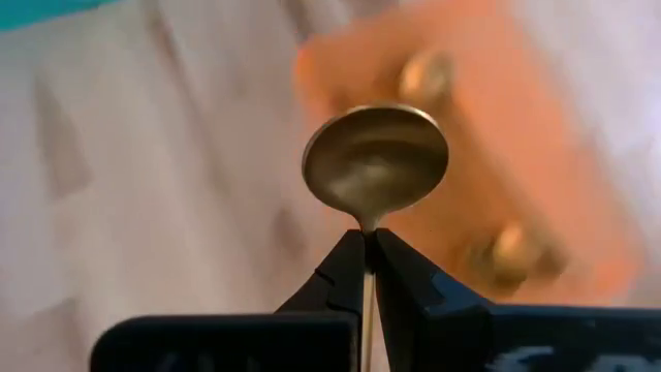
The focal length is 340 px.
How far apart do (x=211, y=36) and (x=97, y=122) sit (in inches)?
4.16

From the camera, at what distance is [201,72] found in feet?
0.82

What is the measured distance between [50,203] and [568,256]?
1.208 feet

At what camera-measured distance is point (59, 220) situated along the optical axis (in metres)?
0.24

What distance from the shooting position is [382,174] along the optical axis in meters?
0.11

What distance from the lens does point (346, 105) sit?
241 millimetres

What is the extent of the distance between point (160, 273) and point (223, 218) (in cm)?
5.8

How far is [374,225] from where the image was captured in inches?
4.21

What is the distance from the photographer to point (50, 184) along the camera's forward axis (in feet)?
0.79

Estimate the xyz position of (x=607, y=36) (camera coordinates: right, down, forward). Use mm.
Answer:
(200, -111, 245)

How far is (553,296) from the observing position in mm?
224

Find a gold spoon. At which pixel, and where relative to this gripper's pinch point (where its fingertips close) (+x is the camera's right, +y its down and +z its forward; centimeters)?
(376, 164), offset (0.2, -2.6, -0.1)

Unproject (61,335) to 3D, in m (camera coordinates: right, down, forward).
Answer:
(-0.190, 0.102, 0.229)

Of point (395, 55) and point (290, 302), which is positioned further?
point (395, 55)

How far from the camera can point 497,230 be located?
9.02 inches

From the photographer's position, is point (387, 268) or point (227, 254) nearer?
point (387, 268)

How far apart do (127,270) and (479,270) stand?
0.24m

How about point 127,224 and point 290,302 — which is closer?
point 290,302
